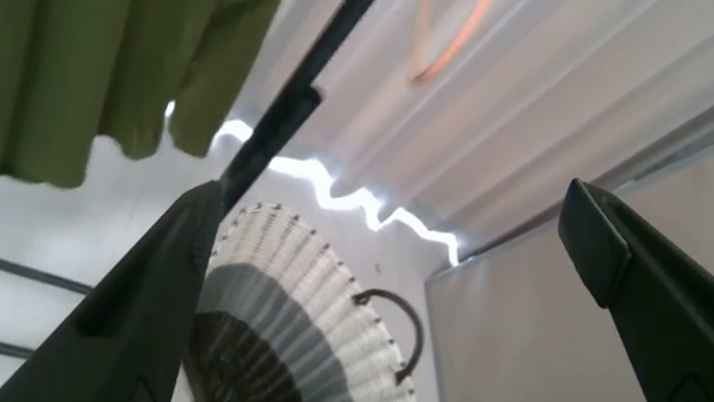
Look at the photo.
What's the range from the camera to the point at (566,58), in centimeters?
Maybe 112.5 centimeters.

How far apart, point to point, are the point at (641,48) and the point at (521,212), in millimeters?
Around 639 millimeters.

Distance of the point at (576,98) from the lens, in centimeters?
It's 121.2 centimeters away.

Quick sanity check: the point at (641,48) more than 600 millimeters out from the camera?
Yes

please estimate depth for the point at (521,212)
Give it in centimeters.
Somewhere near 157.5 centimeters.

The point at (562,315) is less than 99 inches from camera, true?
Yes

